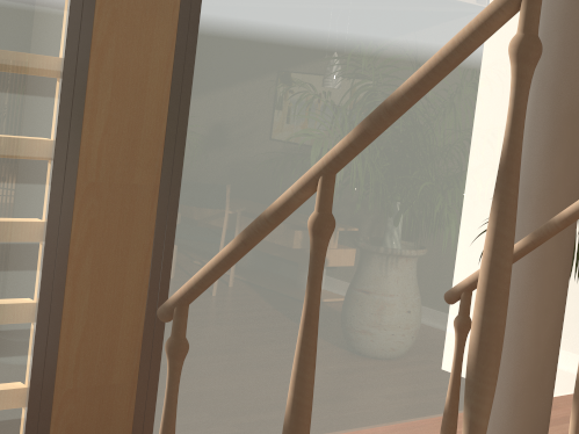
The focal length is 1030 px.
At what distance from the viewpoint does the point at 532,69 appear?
1524 mm

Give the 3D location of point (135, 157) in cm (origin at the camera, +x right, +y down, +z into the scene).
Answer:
(-60, -23, 406)

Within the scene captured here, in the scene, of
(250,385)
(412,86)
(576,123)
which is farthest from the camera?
(250,385)

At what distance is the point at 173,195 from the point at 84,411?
0.91 meters

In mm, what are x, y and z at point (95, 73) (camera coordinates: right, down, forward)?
(-721, -537, 3896)

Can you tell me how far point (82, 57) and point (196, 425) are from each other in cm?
165

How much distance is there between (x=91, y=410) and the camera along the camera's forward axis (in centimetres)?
413

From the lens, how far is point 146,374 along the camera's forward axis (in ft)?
14.0

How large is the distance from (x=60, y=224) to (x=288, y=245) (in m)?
1.11

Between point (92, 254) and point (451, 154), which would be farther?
point (451, 154)

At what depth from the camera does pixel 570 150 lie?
2912mm

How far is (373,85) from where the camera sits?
480 centimetres

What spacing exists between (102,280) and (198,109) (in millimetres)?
782

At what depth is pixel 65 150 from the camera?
387cm

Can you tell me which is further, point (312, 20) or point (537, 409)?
point (312, 20)

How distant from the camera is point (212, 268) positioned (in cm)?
213

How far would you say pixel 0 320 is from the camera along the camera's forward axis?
3834 millimetres

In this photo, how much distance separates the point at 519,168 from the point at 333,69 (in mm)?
3143

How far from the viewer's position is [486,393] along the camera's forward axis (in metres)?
1.57

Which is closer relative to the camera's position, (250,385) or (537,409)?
(537,409)

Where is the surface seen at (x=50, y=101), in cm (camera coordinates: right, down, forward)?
(-87, -42, 381)

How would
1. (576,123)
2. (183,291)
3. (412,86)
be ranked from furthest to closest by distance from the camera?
1. (576,123)
2. (183,291)
3. (412,86)

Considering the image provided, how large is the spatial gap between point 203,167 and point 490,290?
111 inches
